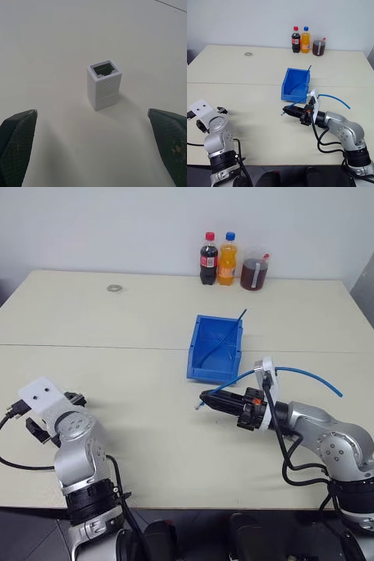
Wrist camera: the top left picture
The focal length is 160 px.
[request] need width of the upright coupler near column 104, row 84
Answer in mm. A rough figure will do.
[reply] 22 mm.
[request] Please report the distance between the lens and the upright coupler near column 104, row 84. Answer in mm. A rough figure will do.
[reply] 105 mm.
